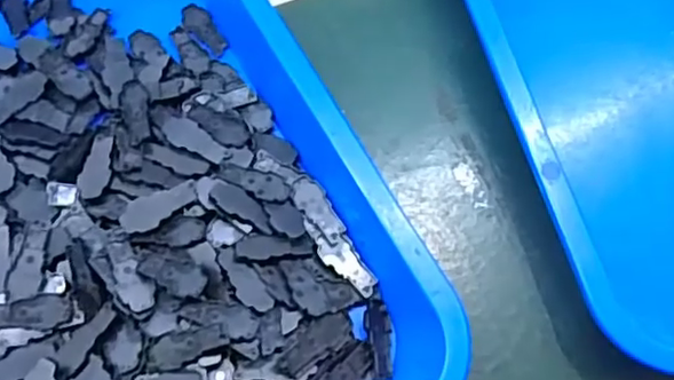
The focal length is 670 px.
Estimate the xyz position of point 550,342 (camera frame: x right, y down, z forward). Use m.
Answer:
(0.113, 0.079, 0.359)

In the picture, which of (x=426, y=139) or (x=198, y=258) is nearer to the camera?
(x=198, y=258)

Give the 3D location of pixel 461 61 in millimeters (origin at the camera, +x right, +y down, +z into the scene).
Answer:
(77, -80, 406)

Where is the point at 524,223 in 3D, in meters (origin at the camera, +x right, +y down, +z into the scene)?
(0.105, 0.018, 0.376)

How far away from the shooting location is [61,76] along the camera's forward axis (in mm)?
389

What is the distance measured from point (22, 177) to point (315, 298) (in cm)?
16.5

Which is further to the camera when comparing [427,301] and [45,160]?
[45,160]

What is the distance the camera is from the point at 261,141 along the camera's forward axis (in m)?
0.38

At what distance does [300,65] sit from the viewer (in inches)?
14.03

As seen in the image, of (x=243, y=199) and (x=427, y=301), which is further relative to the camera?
(x=243, y=199)

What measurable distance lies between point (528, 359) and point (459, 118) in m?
0.14

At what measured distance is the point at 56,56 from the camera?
0.39 metres

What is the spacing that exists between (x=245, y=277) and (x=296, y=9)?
6.79 inches

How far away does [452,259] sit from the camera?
367mm

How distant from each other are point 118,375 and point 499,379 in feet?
0.61

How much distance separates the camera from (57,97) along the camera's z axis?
0.39 m

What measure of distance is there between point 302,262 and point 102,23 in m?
0.19

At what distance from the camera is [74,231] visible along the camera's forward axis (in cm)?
35.0

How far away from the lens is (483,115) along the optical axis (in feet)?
1.29

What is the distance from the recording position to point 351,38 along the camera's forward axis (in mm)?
411

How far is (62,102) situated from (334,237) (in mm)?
171
